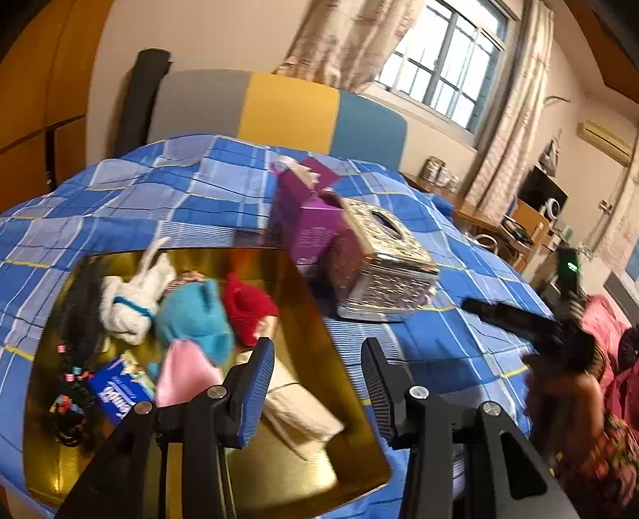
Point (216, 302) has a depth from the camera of 193 mm.
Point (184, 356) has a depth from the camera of 162 mm.
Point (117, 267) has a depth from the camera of 242 mm.
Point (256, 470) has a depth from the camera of 144 mm.
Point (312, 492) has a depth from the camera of 138 mm.
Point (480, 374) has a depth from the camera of 294 mm.
